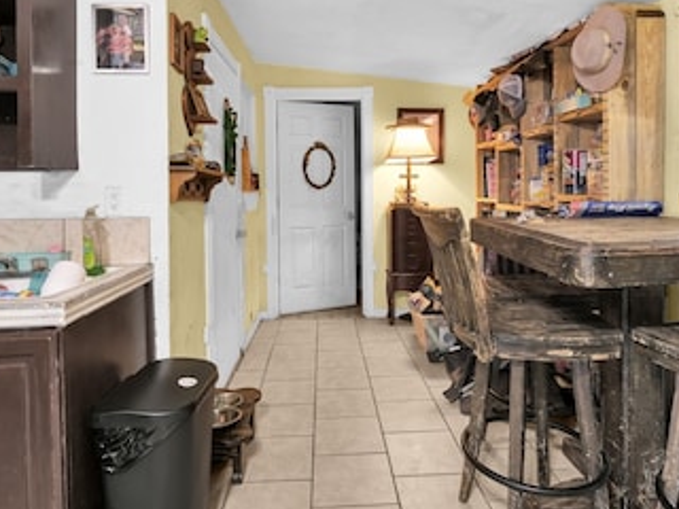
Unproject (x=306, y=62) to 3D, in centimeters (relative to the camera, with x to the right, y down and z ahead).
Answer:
(-28, -162, 392)

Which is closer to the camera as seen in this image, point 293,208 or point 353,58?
point 353,58

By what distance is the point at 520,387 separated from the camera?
1.61 meters

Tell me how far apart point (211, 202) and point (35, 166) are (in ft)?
3.64

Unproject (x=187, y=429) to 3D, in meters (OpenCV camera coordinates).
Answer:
(-0.42, 0.46, 1.42)

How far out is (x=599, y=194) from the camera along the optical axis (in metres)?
2.53

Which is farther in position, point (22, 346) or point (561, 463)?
point (561, 463)

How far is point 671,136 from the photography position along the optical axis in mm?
2269

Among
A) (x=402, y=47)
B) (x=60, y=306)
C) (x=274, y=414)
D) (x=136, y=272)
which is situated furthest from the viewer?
(x=402, y=47)

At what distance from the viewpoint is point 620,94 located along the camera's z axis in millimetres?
2313

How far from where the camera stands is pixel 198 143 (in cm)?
212

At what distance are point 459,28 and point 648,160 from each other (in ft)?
4.37

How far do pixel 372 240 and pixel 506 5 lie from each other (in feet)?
7.82

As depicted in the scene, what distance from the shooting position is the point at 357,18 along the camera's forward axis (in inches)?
111

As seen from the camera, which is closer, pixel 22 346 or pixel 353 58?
pixel 22 346

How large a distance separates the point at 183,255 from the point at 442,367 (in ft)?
6.40

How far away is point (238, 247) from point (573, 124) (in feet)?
7.39

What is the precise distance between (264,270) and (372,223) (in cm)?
105

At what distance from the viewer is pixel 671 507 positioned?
4.72 ft

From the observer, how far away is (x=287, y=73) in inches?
162

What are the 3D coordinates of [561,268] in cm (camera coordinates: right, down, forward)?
(56, 2, 125)

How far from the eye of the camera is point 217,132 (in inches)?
110

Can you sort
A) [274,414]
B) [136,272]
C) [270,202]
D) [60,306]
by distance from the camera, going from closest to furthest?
1. [60,306]
2. [136,272]
3. [274,414]
4. [270,202]
